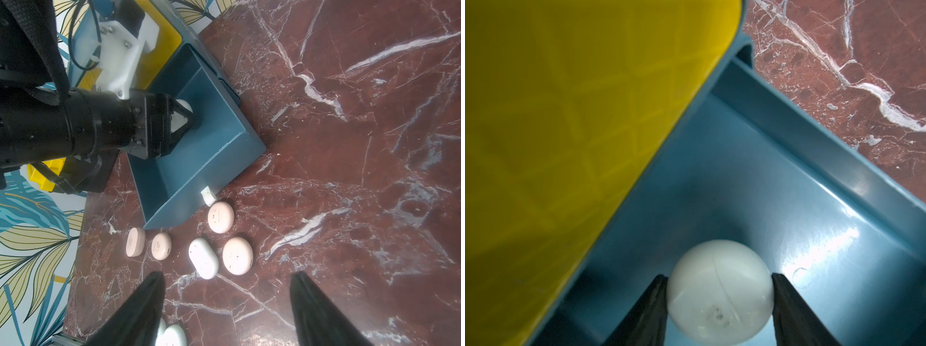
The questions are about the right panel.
Question: How far is the white earphone case @ x=719, y=297 from me, looking through this camera in cm? Answer in JSON.
Answer: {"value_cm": 8.3}

